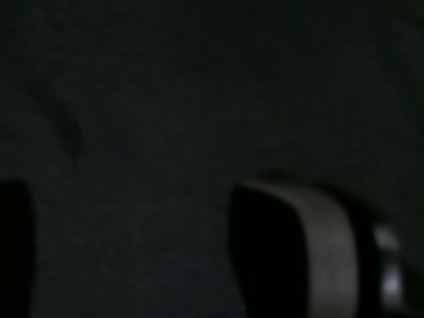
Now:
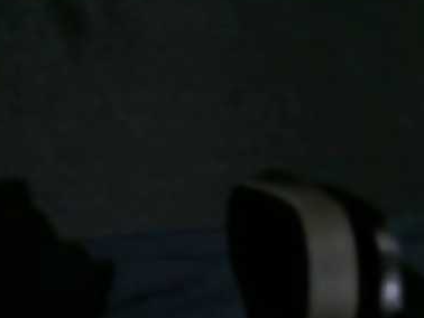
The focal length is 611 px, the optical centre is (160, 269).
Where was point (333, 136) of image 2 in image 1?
hidden
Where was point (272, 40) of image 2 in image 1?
[248, 147]
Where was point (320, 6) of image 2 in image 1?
[288, 115]
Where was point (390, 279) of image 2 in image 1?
on the gripper
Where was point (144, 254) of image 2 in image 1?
out of view
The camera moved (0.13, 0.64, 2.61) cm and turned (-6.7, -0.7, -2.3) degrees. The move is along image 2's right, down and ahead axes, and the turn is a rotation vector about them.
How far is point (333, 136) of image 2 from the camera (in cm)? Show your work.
Same point in image 1: hidden, so can't triangulate
Depth by eye ≈ 25.4 cm
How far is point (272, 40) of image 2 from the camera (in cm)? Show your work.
Same point in image 1: (248, 147)
Lens distortion: small
Without the rotation = (248, 147) rotated by (6.7, 0.7, 2.3) degrees = (265, 74)
Parallax in y = 74 − 40 = 34 px
Pixels from centre = 74 − 269 = -195 px
Depth = (focal length × move down − pixels from centre × move ahead) / parallax = (611 × 0.64 − (-195) × 2.61) / 34 = (391.04 − (-508.95)) / 34 = 899.99 / 34 = 26.5 cm
